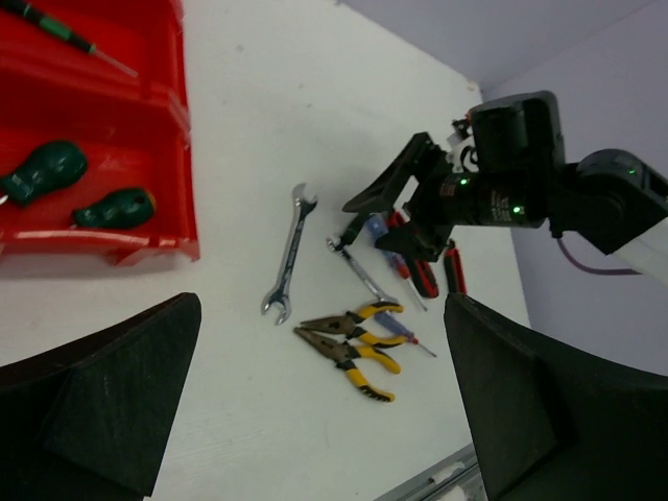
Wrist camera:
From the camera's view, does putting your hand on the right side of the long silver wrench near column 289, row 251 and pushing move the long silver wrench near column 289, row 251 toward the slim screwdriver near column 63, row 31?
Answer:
Yes
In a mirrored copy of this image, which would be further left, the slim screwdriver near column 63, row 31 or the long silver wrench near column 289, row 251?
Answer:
The long silver wrench
